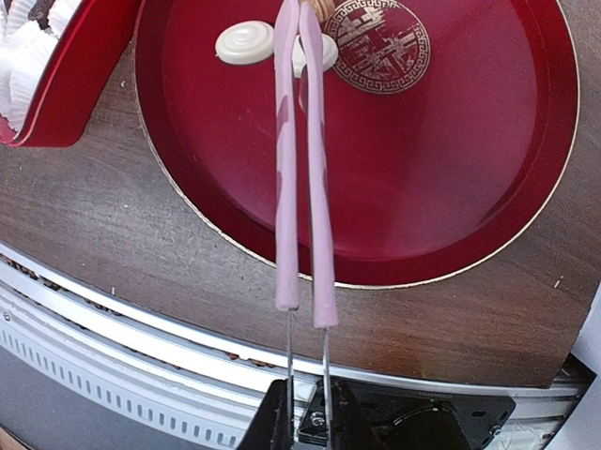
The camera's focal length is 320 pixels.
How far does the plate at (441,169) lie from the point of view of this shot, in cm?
19.1 cm
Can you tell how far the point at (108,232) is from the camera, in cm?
20.2 cm
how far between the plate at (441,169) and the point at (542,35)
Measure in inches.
5.7 in
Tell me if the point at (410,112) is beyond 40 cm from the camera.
no
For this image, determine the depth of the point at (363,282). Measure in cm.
18.2 cm
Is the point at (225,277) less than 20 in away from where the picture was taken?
yes
